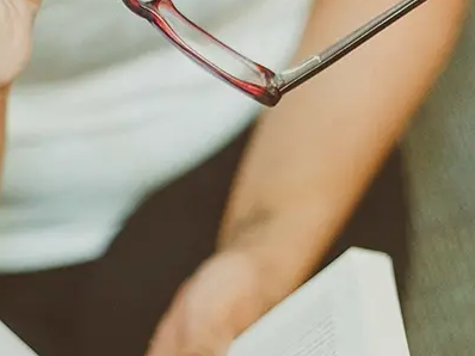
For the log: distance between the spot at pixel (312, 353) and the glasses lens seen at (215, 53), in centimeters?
13.1 centimeters
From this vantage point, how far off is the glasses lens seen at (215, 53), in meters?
0.636 meters
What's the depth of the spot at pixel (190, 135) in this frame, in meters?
0.679 meters
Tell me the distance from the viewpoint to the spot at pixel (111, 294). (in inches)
27.7 inches
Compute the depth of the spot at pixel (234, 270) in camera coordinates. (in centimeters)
65.9 centimeters
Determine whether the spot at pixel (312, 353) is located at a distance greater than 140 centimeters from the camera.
no
